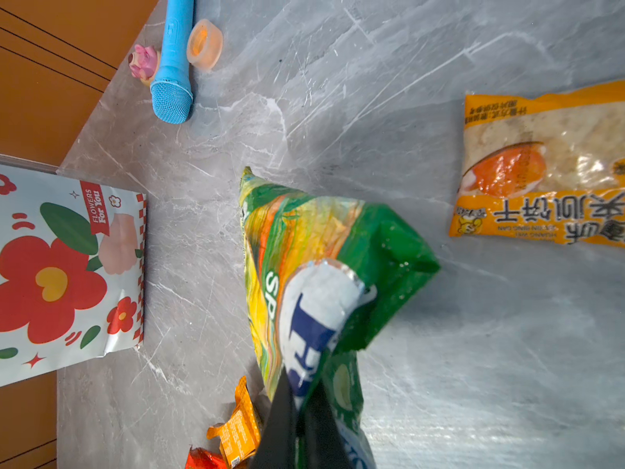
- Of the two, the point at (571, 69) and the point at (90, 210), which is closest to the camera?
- That's the point at (571, 69).
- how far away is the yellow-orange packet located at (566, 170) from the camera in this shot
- It's 12.9 cm away.
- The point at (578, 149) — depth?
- 12.5 cm or so.
